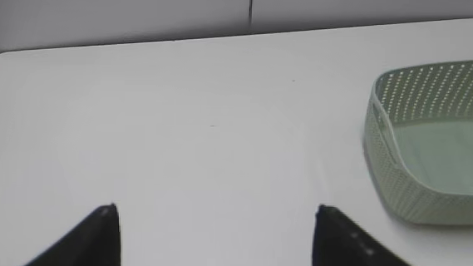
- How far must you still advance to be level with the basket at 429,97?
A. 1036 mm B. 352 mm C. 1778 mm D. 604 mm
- B
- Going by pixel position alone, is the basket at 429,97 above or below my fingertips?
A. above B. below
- A
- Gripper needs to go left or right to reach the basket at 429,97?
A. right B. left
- A
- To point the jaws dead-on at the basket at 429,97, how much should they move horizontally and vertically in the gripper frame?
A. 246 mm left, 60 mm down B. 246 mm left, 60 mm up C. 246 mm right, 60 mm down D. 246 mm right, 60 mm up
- C
